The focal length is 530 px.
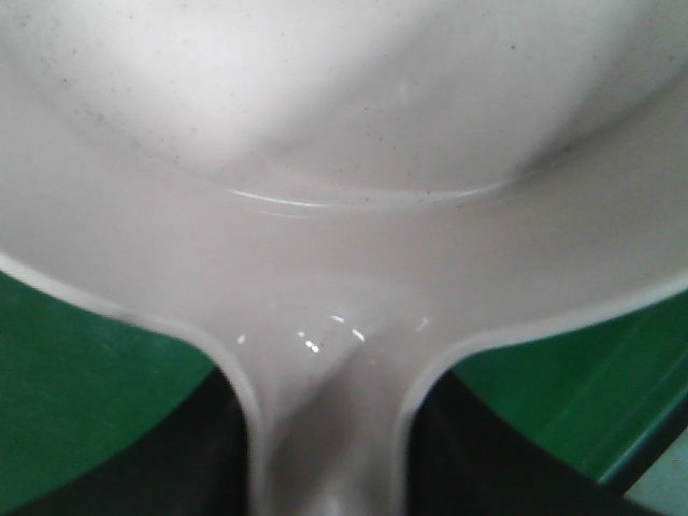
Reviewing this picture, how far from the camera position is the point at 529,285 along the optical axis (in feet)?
0.351

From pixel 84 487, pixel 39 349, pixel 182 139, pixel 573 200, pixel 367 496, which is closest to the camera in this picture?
pixel 84 487

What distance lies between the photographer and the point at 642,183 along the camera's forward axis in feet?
0.355

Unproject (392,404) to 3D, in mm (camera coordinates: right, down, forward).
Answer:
(11, 30, 94)

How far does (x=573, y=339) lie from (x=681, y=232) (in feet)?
0.320

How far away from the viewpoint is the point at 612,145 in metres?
0.132

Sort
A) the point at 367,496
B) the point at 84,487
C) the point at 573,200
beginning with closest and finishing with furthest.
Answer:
the point at 84,487, the point at 367,496, the point at 573,200

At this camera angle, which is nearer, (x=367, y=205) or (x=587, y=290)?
(x=587, y=290)

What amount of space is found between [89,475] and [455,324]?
6.6 cm

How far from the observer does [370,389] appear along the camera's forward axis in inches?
3.88

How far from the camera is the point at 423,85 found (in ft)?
0.407

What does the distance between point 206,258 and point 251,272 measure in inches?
0.40

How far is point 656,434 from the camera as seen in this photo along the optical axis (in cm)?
18.6

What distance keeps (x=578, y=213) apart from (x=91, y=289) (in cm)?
10.1

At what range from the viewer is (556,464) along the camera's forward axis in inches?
2.80

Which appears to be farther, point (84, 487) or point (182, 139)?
point (182, 139)

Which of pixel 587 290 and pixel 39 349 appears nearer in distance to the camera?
pixel 587 290

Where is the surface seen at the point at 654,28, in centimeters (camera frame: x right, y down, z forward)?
(7.6, -4.9, 12.6)

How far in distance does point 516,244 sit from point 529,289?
0.041ft

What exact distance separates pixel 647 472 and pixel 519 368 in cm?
5.7

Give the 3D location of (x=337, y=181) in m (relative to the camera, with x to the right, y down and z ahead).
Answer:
(0.002, -0.014, 0.143)

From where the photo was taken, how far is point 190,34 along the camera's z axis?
0.124m

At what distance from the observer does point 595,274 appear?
101 millimetres
